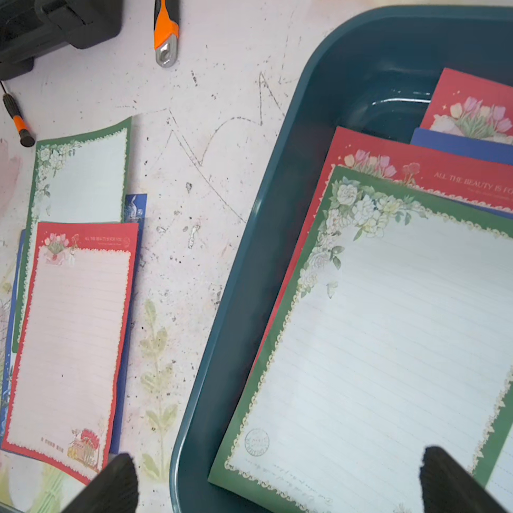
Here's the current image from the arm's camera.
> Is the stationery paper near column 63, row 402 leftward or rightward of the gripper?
Left, as far as I can tell.
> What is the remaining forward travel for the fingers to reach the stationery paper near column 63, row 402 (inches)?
The stationery paper near column 63, row 402: 8.6in.
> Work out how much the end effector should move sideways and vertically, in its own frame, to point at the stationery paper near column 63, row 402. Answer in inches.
The gripper should go 9.1in to the left and 8.0in down.
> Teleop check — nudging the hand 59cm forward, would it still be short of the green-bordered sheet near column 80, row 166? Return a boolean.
false
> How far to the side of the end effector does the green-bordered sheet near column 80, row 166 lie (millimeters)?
232mm to the left, roughly.
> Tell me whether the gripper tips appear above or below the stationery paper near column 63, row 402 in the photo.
In the photo, the gripper tips are below the stationery paper near column 63, row 402.
